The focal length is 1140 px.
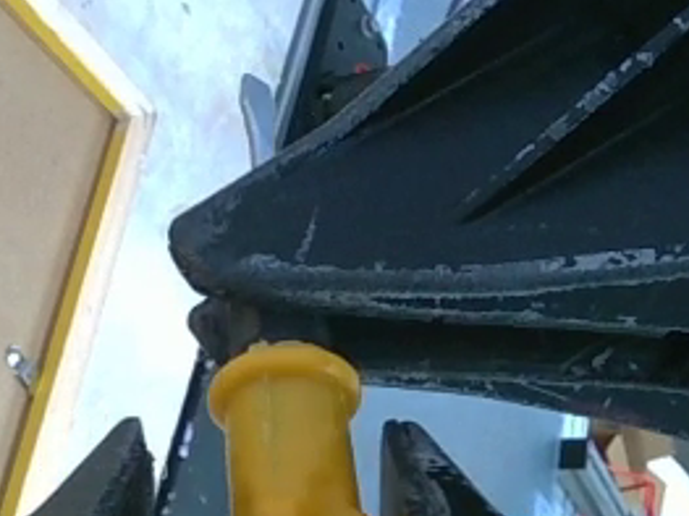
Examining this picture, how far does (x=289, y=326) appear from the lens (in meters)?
0.15

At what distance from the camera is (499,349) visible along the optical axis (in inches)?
5.96

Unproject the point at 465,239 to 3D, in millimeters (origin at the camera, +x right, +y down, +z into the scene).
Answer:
(15, -2, 146)

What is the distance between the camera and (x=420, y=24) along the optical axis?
0.81m

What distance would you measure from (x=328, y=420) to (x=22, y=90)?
34.0cm

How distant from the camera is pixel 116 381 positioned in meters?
0.47

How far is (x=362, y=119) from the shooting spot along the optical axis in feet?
0.52

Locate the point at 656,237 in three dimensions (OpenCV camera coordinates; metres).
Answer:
(0.038, -0.002, 0.143)

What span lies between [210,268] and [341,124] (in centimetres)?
2.8

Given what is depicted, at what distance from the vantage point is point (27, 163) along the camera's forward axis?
1.427 ft

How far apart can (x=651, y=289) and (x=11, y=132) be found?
1.111 ft

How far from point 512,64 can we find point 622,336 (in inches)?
1.65

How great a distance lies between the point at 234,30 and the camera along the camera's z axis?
23.18 inches

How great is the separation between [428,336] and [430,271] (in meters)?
0.01

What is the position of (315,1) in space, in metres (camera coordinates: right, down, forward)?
(-0.018, -0.150, 0.670)

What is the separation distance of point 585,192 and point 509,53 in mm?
27

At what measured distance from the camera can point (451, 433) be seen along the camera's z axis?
2.582ft

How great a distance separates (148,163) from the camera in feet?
1.67
